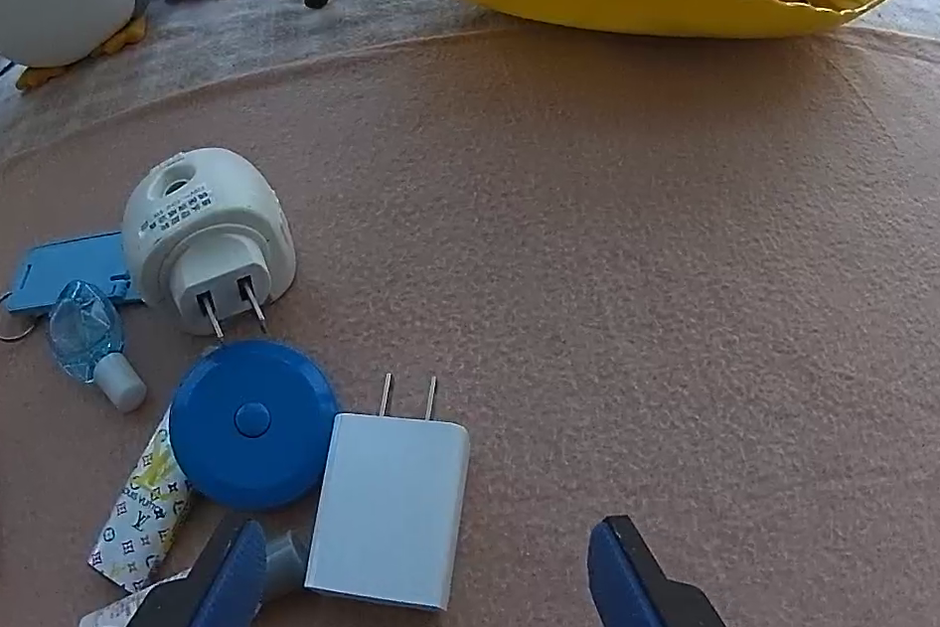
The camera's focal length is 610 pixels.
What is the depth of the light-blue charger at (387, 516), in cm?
15.1
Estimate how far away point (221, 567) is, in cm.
8.9
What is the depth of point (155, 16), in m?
0.334
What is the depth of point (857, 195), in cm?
19.3
